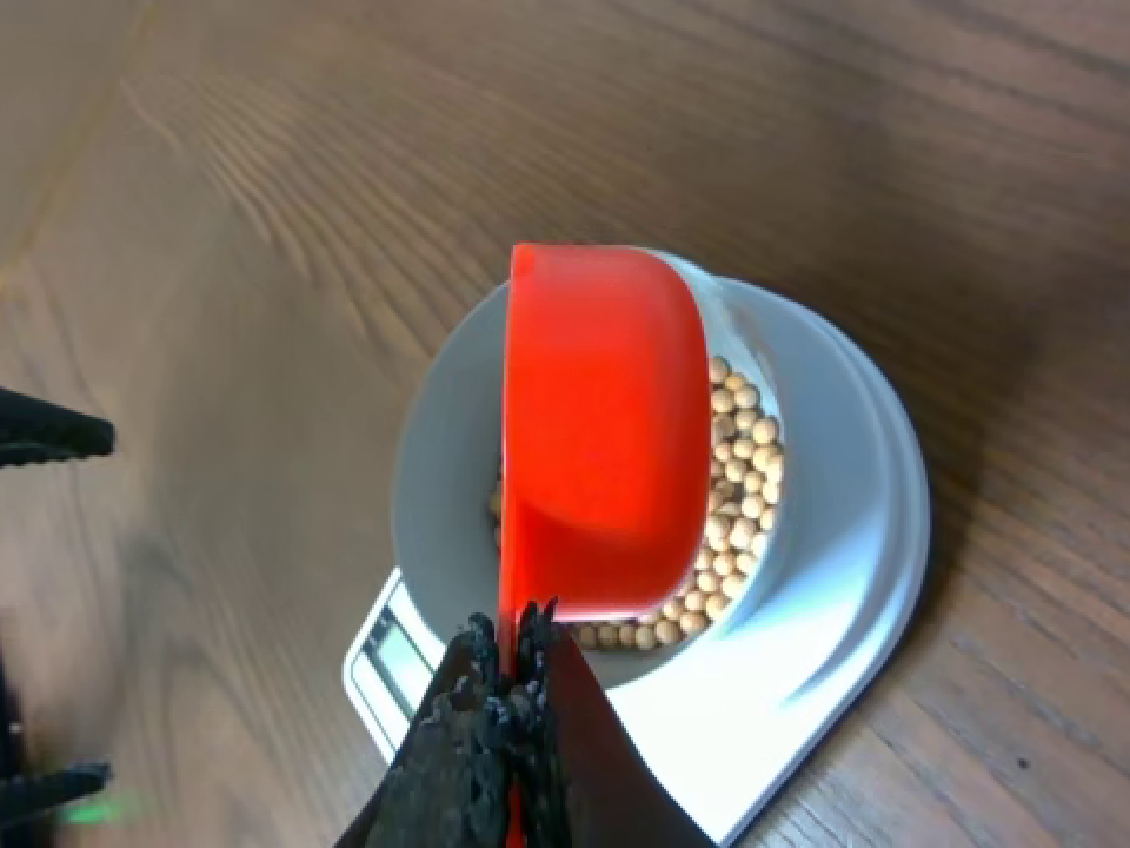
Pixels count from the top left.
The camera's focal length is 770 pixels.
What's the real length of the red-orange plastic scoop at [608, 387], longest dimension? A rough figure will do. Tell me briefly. Approximately 56 millimeters.
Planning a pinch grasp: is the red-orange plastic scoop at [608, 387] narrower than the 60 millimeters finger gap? Yes.
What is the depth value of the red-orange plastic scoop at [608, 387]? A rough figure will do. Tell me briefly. Approximately 107 millimeters.
